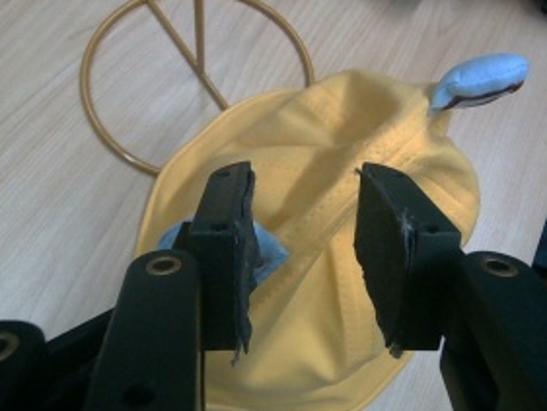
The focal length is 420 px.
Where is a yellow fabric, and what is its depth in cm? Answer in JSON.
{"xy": [316, 367], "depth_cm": 17.5}
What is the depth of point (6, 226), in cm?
24.7
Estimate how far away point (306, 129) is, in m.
0.195
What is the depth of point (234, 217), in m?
0.082
